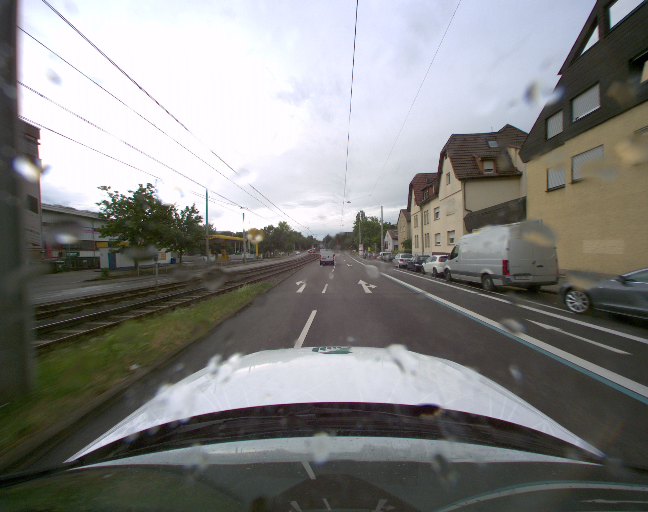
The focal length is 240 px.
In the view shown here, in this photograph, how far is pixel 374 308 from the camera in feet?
23.1

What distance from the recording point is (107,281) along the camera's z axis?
20.2 m

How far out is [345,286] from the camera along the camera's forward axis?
37.8ft

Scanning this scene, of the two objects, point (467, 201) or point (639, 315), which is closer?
point (639, 315)

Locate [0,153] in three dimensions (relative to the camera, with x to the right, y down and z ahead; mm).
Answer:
(-3246, -985, 2399)

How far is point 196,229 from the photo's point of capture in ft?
102

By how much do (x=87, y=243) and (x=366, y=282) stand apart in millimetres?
56780

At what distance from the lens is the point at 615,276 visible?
5415mm

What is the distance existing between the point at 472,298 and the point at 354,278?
7.95 metres

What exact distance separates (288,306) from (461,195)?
22237 mm

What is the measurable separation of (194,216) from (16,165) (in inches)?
1286

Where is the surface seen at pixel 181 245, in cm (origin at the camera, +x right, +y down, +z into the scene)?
(-1941, -115, 3190)

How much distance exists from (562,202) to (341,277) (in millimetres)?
12625

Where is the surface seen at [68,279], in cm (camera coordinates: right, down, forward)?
(-2345, 219, 2189)

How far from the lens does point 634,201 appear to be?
939cm

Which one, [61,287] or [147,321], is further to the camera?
[61,287]

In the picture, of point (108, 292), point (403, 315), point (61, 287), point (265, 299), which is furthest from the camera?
point (61, 287)

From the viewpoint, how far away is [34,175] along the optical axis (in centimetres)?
259

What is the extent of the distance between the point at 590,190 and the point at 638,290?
8.91 m

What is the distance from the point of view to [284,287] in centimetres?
1153

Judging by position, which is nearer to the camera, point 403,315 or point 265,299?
point 403,315

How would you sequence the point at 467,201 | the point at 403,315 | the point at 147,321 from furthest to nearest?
the point at 467,201
the point at 403,315
the point at 147,321

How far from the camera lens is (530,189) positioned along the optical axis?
14918 millimetres
